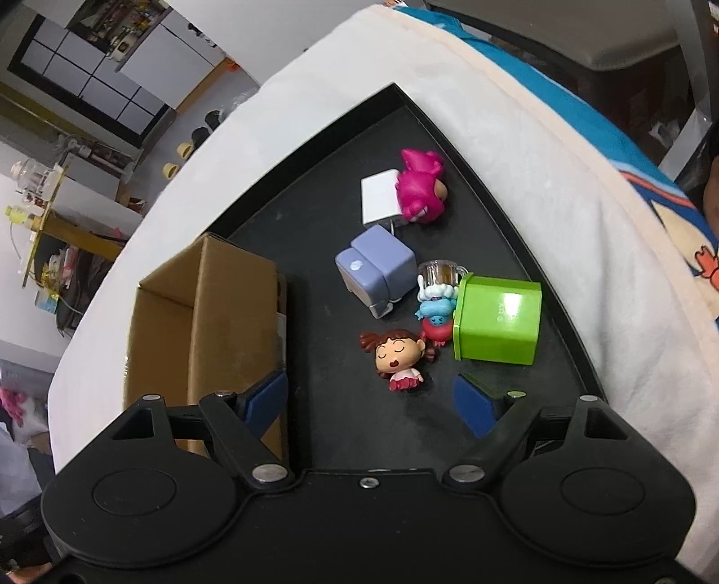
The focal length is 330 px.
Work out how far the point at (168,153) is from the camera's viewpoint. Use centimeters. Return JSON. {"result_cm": 187.8}
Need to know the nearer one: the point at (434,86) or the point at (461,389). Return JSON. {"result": "point at (461,389)"}
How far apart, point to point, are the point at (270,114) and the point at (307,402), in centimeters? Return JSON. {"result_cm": 43.4}
